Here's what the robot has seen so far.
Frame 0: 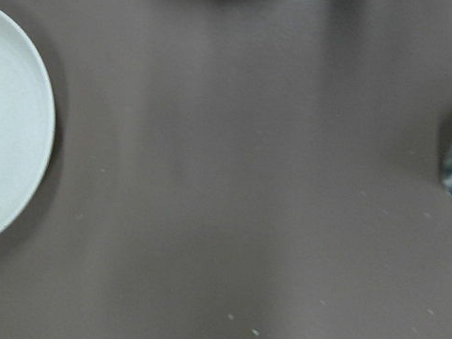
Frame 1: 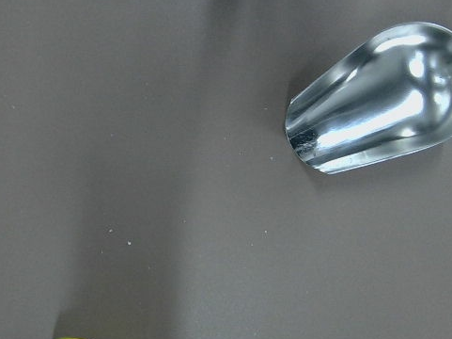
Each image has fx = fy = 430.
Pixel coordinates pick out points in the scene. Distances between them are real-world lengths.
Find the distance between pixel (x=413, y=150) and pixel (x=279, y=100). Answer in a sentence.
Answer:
The distance from pixel (x=413, y=150) to pixel (x=279, y=100) is 11.4cm.
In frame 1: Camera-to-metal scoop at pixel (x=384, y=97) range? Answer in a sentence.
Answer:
The depth of the metal scoop at pixel (x=384, y=97) is 35.4cm.
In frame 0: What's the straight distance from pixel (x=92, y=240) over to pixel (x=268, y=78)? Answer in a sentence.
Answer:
As the crow flies, pixel (x=92, y=240) to pixel (x=268, y=78) is 17.6cm.
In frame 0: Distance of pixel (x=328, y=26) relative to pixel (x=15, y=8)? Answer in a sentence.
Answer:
From pixel (x=15, y=8) to pixel (x=328, y=26) it is 24.5cm.
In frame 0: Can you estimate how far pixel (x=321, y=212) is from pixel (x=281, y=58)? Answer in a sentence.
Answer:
distance from pixel (x=281, y=58) to pixel (x=321, y=212) is roughly 11.4cm
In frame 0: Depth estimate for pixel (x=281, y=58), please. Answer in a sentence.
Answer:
Seen from the camera, pixel (x=281, y=58) lies at a depth of 31.5cm.
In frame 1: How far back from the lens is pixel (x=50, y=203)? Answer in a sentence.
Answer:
The distance between the lens and pixel (x=50, y=203) is 37.4cm.
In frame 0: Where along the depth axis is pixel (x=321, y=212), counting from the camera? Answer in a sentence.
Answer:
Relative to the camera, pixel (x=321, y=212) sits at a depth of 31.0cm.
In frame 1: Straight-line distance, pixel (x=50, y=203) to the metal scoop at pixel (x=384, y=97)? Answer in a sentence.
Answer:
The actual distance between pixel (x=50, y=203) and the metal scoop at pixel (x=384, y=97) is close to 29.4cm.
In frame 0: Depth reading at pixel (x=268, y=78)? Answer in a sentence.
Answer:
The range from the camera to pixel (x=268, y=78) is 31.5cm.
